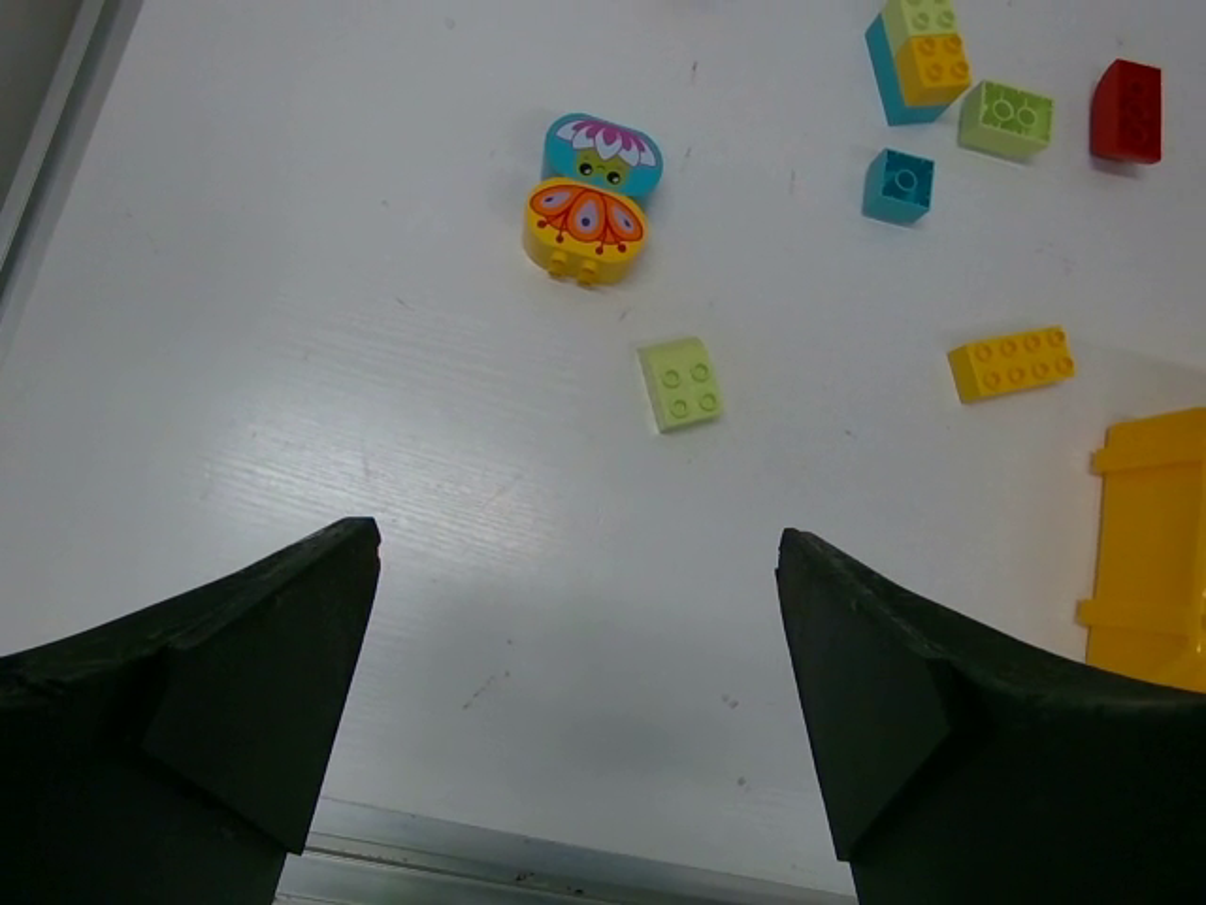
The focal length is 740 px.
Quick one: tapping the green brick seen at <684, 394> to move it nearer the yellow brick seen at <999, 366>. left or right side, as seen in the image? left
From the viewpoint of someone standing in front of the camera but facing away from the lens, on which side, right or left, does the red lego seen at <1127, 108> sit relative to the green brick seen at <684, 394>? right
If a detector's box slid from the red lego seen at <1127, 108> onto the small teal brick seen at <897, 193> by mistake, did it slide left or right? left
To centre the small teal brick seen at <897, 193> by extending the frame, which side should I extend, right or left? right
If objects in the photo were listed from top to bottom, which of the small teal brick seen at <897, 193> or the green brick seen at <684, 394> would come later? the green brick
